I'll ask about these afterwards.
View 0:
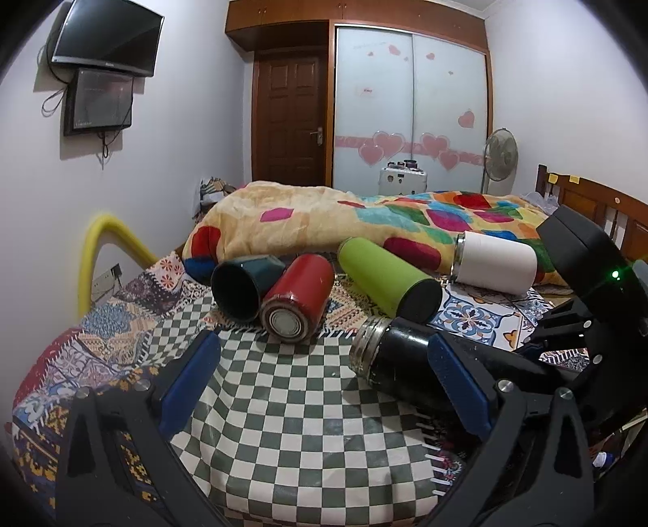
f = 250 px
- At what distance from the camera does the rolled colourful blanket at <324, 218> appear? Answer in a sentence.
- The image puts the rolled colourful blanket at <324, 218> at a depth of 615 mm.
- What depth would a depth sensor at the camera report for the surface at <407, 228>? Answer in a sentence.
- By my estimate, the surface at <407, 228> is 628 mm from the camera.
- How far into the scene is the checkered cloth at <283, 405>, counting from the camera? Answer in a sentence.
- The checkered cloth at <283, 405> lies at roughly 173 mm from the camera.
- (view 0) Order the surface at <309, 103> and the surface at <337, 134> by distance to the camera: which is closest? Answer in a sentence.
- Looking at the surface at <309, 103> and the surface at <337, 134>, the camera sits closer to the surface at <337, 134>.
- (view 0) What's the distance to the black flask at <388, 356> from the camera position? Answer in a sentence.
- The camera's distance to the black flask at <388, 356> comes out to 158 mm.
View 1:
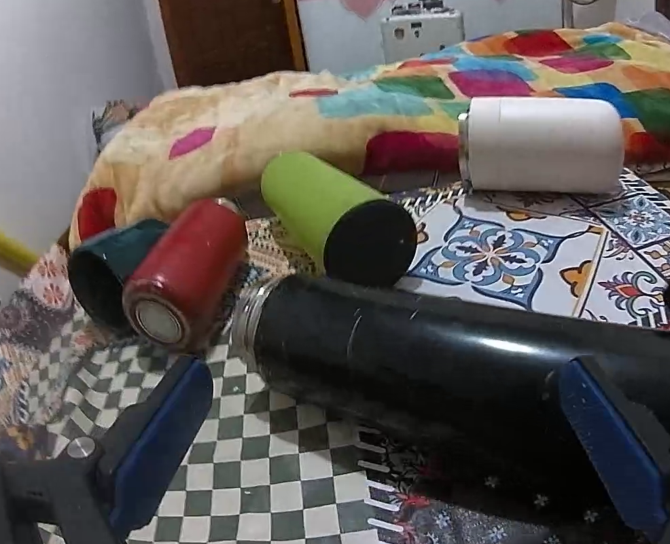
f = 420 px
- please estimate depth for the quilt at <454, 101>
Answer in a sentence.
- Along the camera's viewing axis, the quilt at <454, 101> is 665 mm out.
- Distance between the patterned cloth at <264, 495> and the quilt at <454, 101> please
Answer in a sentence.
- The distance from the patterned cloth at <264, 495> to the quilt at <454, 101> is 680 mm.
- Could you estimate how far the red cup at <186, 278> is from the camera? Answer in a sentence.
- The camera depth at the red cup at <186, 278> is 247 mm.
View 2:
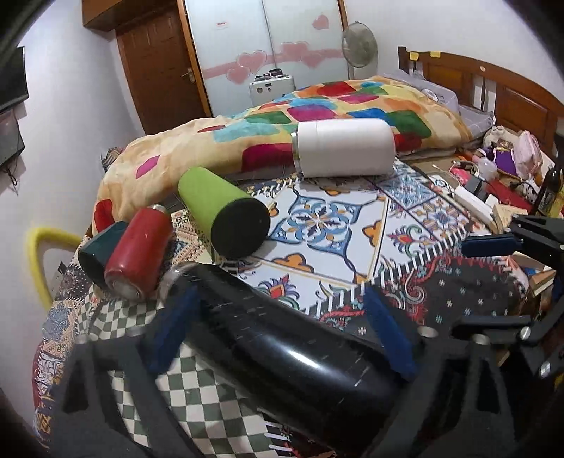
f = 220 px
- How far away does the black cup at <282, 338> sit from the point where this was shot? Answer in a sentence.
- The distance between the lens and the black cup at <282, 338> is 89 mm.
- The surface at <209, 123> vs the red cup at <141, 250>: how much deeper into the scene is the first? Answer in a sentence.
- Measured from the camera, the surface at <209, 123> sits behind the red cup at <141, 250> by 689 mm.
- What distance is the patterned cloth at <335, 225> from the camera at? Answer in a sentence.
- The distance between the lens and the patterned cloth at <335, 225> is 234 mm.
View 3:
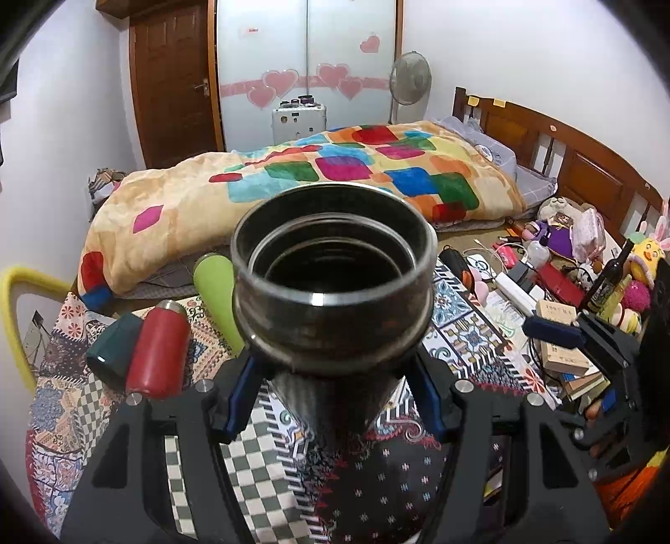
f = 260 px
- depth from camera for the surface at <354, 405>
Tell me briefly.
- The camera depth at the surface at <354, 405> is 94 mm.
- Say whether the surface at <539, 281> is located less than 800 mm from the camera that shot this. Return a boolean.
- True
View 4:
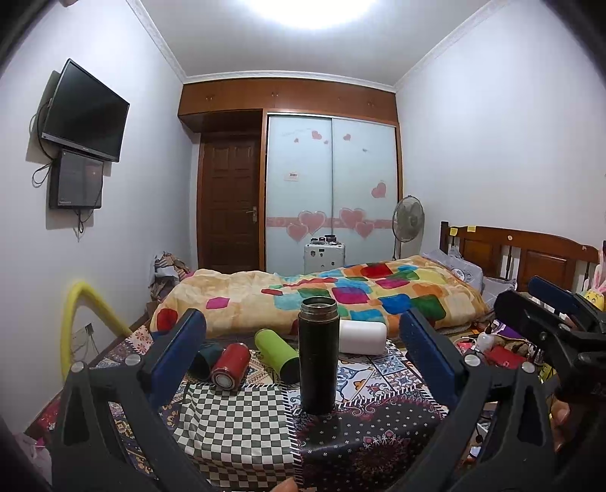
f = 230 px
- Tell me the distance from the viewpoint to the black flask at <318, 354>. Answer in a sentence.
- The black flask at <318, 354> appears at a camera distance of 311 mm.
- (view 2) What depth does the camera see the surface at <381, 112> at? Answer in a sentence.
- The range from the camera to the surface at <381, 112> is 671 mm.
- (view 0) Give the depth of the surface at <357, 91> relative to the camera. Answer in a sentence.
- The surface at <357, 91> lies at roughly 1769 mm from the camera.
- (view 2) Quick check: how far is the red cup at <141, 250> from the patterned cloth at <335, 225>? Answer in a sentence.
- The red cup at <141, 250> and the patterned cloth at <335, 225> sit about 212 mm from each other.
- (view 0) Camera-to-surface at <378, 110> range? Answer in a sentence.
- The image puts the surface at <378, 110> at a depth of 1830 mm.
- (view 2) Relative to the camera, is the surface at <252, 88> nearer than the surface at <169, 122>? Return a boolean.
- True
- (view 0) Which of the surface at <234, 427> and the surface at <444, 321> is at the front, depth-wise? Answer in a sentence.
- Of the surface at <234, 427> and the surface at <444, 321>, the shallower in depth is the surface at <234, 427>.
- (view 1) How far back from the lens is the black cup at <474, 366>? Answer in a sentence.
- The range from the camera to the black cup at <474, 366> is 131 mm.
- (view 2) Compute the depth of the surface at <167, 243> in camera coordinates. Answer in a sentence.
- From the lens, the surface at <167, 243> is about 241 mm away.
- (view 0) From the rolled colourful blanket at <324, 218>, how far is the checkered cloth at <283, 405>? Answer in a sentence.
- The rolled colourful blanket at <324, 218> and the checkered cloth at <283, 405> sit about 495 mm from each other.
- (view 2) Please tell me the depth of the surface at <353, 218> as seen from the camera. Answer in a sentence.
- The z-distance from the camera to the surface at <353, 218> is 238 mm.
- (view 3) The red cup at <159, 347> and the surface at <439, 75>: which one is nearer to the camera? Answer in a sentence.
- Between the red cup at <159, 347> and the surface at <439, 75>, the one more in the foreground is the red cup at <159, 347>.
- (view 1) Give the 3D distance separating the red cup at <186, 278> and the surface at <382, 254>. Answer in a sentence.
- The 3D distance between the red cup at <186, 278> and the surface at <382, 254> comes to 123 mm.
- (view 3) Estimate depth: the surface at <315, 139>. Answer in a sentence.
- Along the camera's viewing axis, the surface at <315, 139> is 986 mm out.
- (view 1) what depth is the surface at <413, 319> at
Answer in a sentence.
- Seen from the camera, the surface at <413, 319> lies at a depth of 150 mm.
